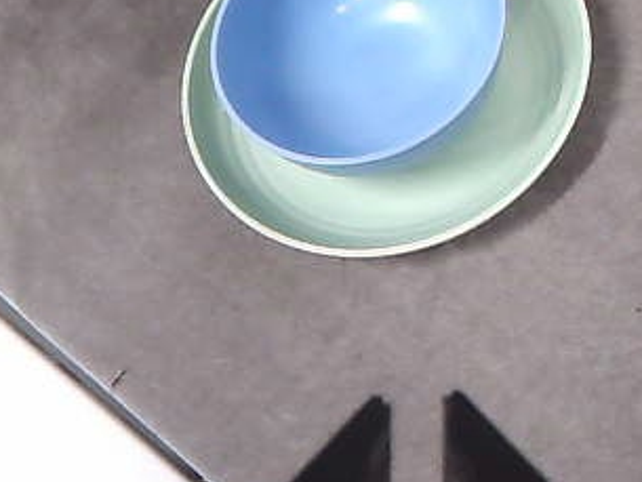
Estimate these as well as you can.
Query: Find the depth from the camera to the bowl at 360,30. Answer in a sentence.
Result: I'd estimate 0.466 m.
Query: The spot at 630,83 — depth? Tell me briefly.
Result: 0.432 m from the camera.
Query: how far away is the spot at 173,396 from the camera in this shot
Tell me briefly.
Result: About 0.444 m from the camera.
